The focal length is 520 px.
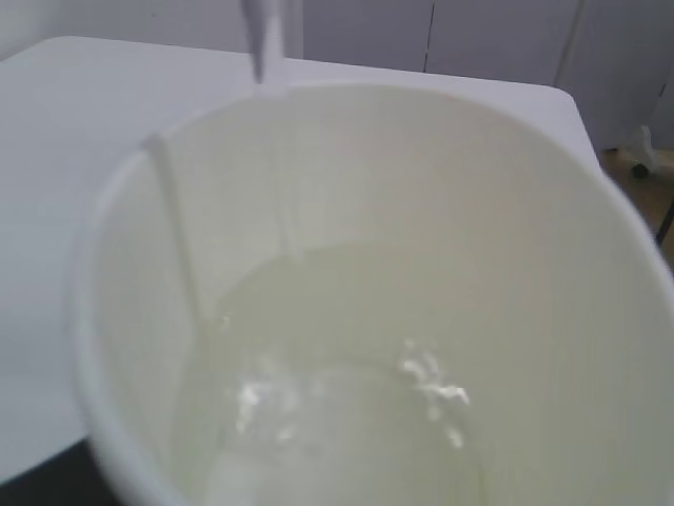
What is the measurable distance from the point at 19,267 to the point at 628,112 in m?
1.705

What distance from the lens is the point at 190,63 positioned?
573 mm

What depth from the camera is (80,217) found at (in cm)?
35.0

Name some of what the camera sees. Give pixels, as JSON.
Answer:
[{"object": "cup", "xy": [527, 264]}]

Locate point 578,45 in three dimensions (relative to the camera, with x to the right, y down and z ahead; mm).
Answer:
(673, -529, 1456)

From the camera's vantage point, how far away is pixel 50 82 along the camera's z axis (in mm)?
520

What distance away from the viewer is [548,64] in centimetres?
149.9

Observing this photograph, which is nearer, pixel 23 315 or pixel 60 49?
pixel 23 315

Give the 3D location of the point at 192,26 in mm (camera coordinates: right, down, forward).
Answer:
(-240, -345, 863)

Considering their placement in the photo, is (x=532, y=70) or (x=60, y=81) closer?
(x=60, y=81)

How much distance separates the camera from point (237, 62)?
1.904 feet

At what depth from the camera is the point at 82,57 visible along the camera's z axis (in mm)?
576

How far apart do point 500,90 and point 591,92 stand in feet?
3.888

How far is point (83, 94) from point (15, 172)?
14.2cm

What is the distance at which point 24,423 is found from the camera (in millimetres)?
226

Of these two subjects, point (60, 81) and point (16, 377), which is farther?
point (60, 81)

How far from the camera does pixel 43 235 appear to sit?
1.094 ft

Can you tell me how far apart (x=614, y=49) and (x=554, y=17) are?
0.200m
